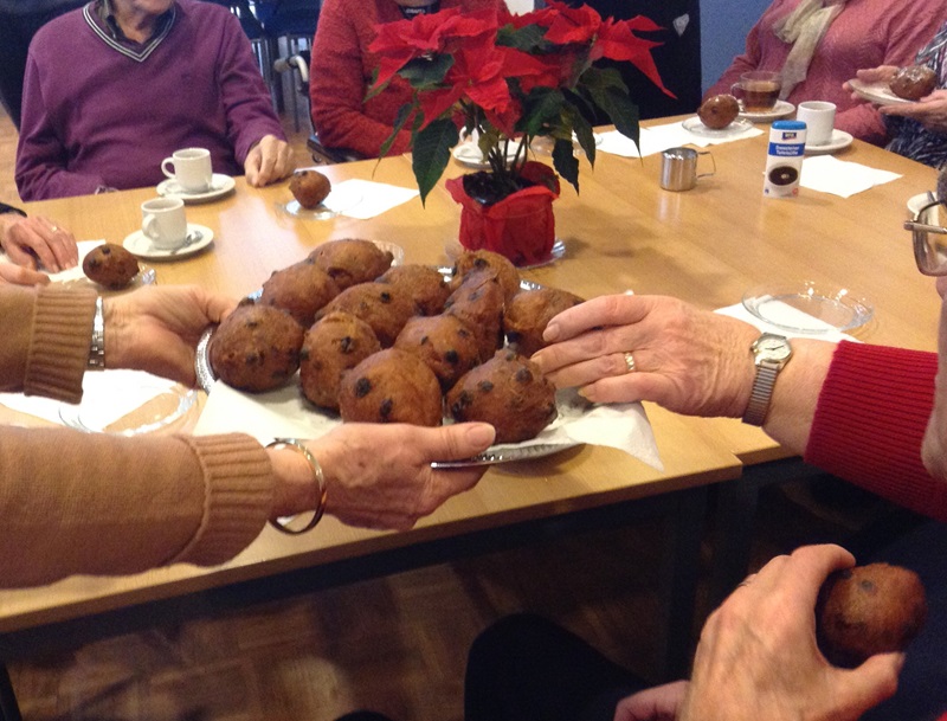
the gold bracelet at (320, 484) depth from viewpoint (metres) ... 0.930
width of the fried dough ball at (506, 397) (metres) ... 0.076
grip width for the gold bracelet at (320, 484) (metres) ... 0.065
